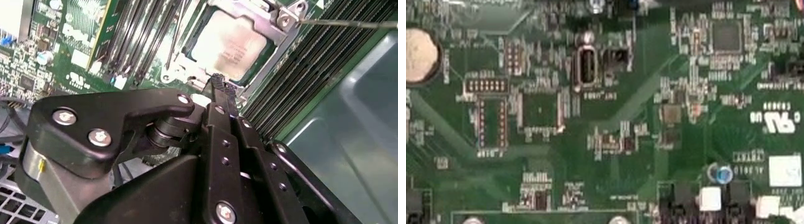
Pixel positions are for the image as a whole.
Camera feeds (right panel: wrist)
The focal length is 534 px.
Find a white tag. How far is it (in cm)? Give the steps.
Position in the image: (787, 172)
Endpoints: (768, 170), (802, 170)
Size in pixels = 802 - 768 = 34 px
Real size ≈ 1.4 cm
Depth = focal length * real size / size in pixels = 534 * 1.4 / 34 = 22.0 cm
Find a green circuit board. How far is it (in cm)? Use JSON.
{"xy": [436, 139], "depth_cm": 20.3}
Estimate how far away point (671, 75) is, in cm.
20.9
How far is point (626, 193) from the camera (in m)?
0.205
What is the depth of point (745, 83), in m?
0.210
